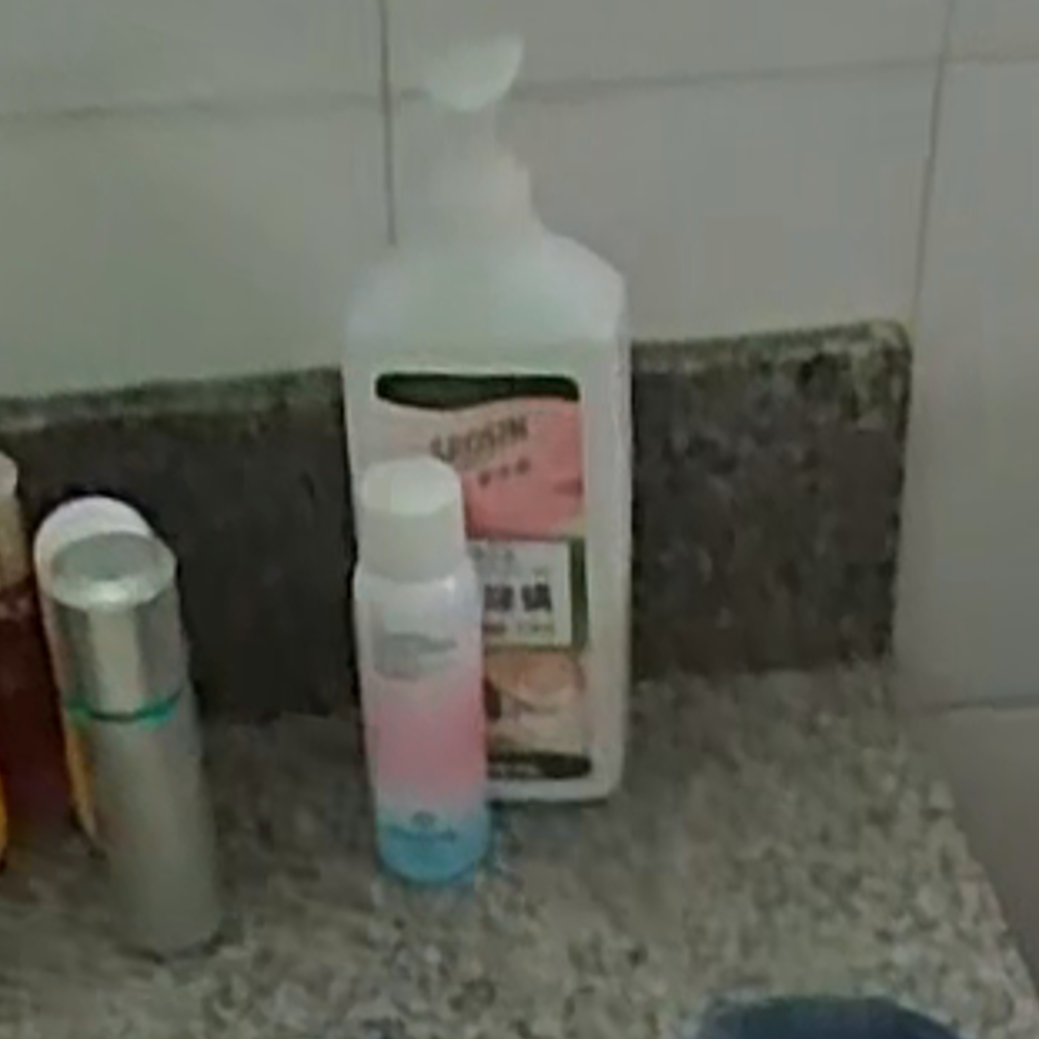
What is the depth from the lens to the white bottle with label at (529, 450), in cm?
82.0
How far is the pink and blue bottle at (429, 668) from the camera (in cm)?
81.2
